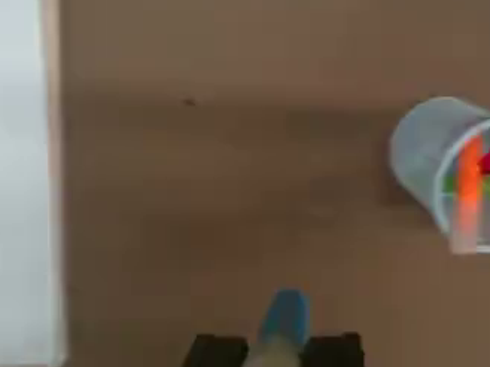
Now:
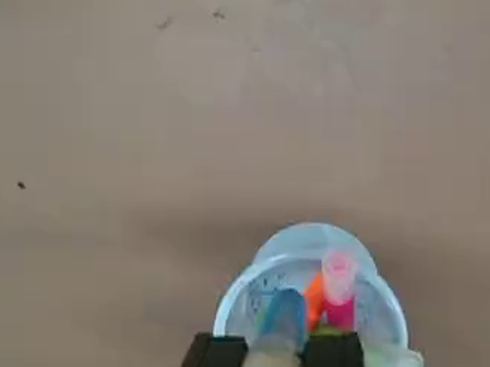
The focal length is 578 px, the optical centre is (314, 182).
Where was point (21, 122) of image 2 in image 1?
[182, 46]
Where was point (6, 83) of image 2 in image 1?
[163, 11]
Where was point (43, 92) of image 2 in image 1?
[200, 16]
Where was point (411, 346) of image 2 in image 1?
out of view
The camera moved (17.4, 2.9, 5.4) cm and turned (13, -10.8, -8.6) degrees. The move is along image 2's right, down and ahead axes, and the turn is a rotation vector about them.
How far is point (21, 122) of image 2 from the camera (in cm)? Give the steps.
Same point in image 1: (182, 46)
Lens distortion: small
With the camera's turn undone = (182, 46) rotated by (-13, 10.8, 8.6) degrees = (306, 172)
Parallax in x = 306 − 21 = 285 px
Pixels from centre = 306 − 314 = -8 px
Depth = (focal length × move right − pixels from centre × move ahead) / parallax = (578 × 17.4 − (-8) × 5.4) / 285 = (10057.2 − (-43.2)) / 285 = 10100.4 / 285 = 35.4 cm
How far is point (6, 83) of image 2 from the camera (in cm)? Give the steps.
Same point in image 1: (163, 11)
Lens distortion: small
With the camera's turn undone = (163, 11) rotated by (-13, 10.8, 8.6) degrees = (295, 138)
Parallax in x = 295 − 6 = 289 px
Pixels from centre = 295 − 314 = -19 px
Depth = (focal length × move right − pixels from centre × move ahead) / parallax = (578 × 17.4 − (-19) × 5.4) / 289 = (10057.2 − (-102.6)) / 289 = 10159.8 / 289 = 35.2 cm
